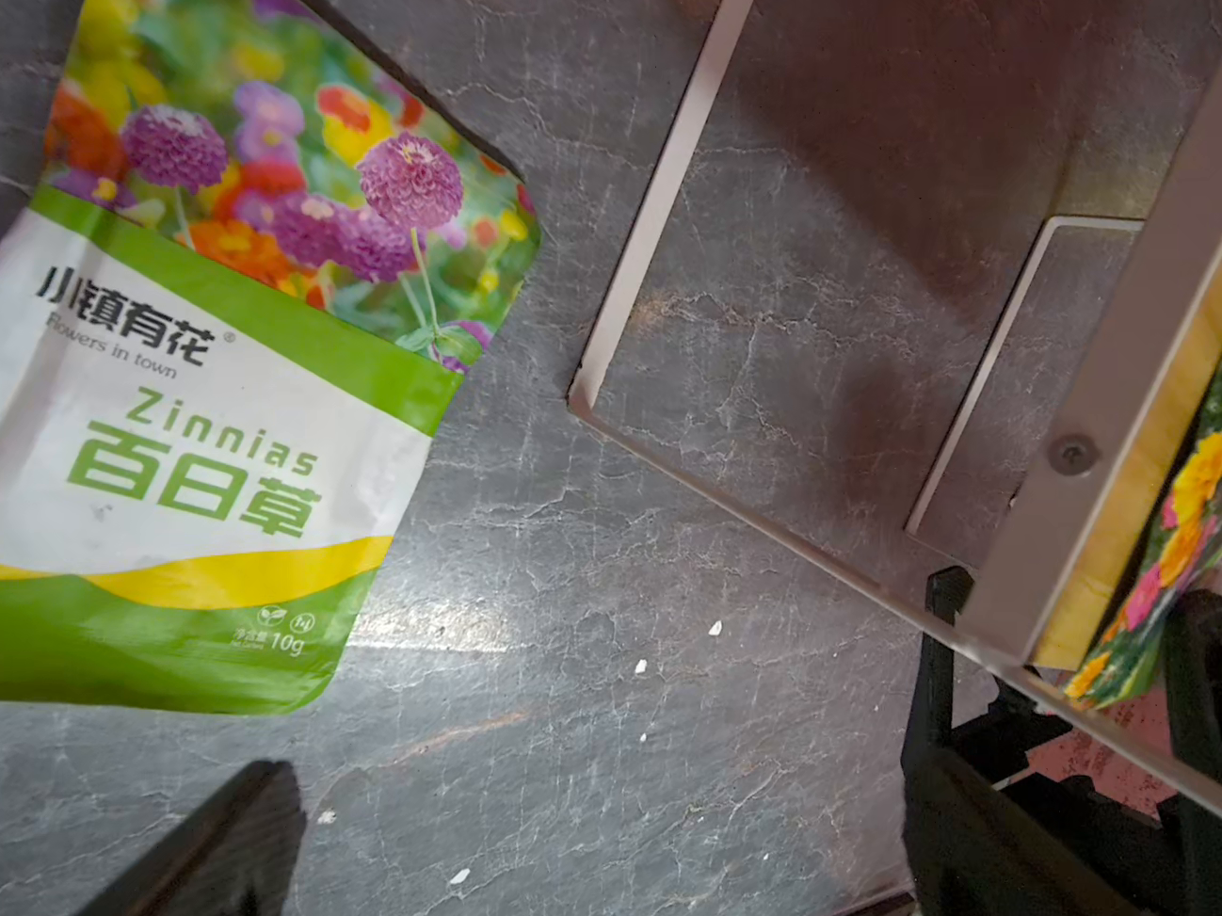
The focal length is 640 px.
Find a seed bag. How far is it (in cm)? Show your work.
Position in the image: (126, 527)
Endpoints: (54, 700), (347, 42)
Size in pixels = √((347 - 54)² + (700 - 42)²) = 720 px
Real size ≈ 17.4 cm
Depth = focal length × real size / size in pixels = 640 × 17.4 / 720 = 15.5 cm
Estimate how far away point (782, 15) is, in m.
0.239
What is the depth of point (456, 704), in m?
0.250
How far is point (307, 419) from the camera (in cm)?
17.8
